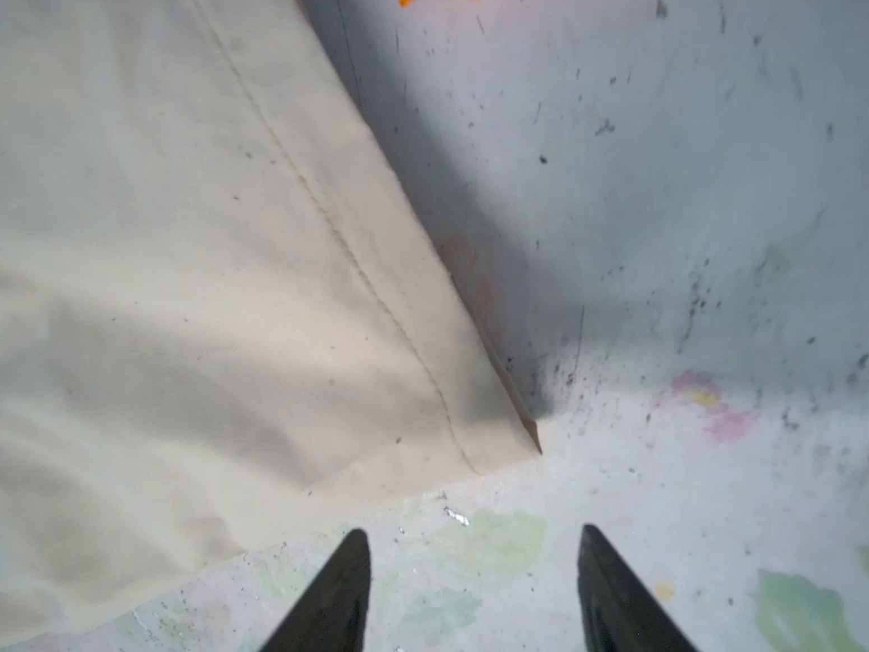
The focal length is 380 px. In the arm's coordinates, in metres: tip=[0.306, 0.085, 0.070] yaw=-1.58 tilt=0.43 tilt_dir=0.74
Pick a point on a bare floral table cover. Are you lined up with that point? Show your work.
Bare floral table cover: pixel (737, 210)
Spot straight below the gripper: (500, 449)
Offset right in the image: about 0.069 m
Offset up in the image: about 0.078 m
Image right, in the arm's axes = (cos(yaw), sin(yaw)) = (cos(-1.58), sin(-1.58)) = (-0.009, -1.000)
Image up, in the arm's axes = (-sin(yaw), cos(yaw)) = (1.000, -0.009)
Move = offset right * image right + offset up * image up = 0.069 * (-0.009, -1.000) + 0.078 * (1.000, -0.009) = (0.077, -0.070) m
Target = tip + move = (0.306, 0.085) + (0.077, -0.070) = (0.383, 0.015) m
Length of the move = sqrt(0.077^2 + (-0.070)^2) = 0.104 m
Lined up (within 0.02 m)? 0.104 >= 0.02, so no
